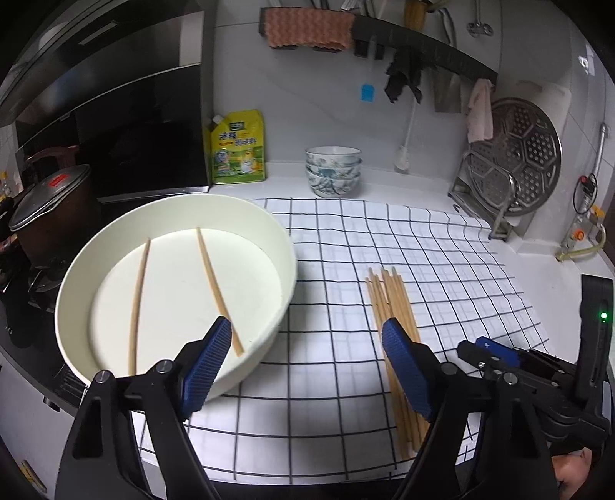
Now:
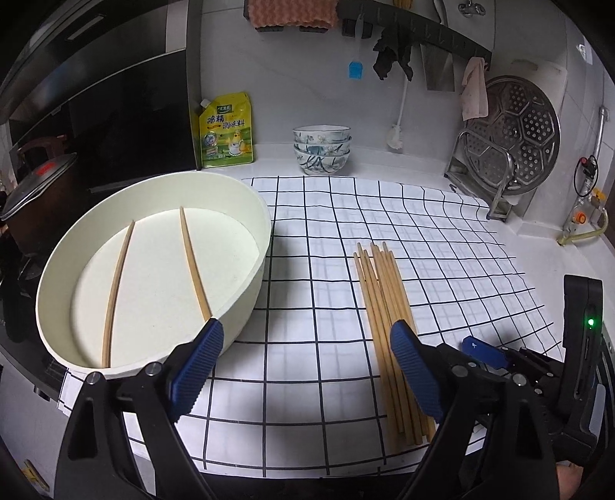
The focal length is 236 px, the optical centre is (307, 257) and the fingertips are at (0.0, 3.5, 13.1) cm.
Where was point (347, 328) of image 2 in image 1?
[361, 349]
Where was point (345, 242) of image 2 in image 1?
[357, 266]
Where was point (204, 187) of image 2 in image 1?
[220, 209]
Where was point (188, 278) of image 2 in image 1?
[211, 300]
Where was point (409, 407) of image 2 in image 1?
[416, 418]
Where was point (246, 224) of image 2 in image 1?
[264, 247]
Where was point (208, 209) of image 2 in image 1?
[225, 231]
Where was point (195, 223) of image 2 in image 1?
[212, 244]
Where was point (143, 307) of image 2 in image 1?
[167, 328]
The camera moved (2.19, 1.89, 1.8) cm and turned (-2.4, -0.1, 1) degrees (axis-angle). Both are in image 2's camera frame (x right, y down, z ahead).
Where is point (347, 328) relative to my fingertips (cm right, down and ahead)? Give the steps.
Same point in image 1: (361, 349)
Lens distortion: too large to triangulate
Depth ≈ 22.7 cm
Right of the camera ≈ 4.0 cm
Down from the camera ≈ 7.1 cm
From the fingertips = (right, down, depth) - fingertips = (4.0, 7.1, 22.7) - (0.0, 3.5, 13.1) = (4.0, 3.6, 9.6) cm
Would the fingertips close on that exact spot? no
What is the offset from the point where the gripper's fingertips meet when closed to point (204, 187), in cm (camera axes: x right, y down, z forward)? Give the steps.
Same point in image 1: (220, 209)
Lens distortion: too large to triangulate
Depth ≈ 30.0 cm
Right of the camera ≈ -14.5 cm
Down from the camera ≈ -10.0 cm
From the fingertips = (right, down, depth) - fingertips = (-14.5, -10.0, 30.0) - (0.0, 3.5, 13.1) = (-14.5, -13.5, 16.9) cm
Would the fingertips close on that exact spot? no
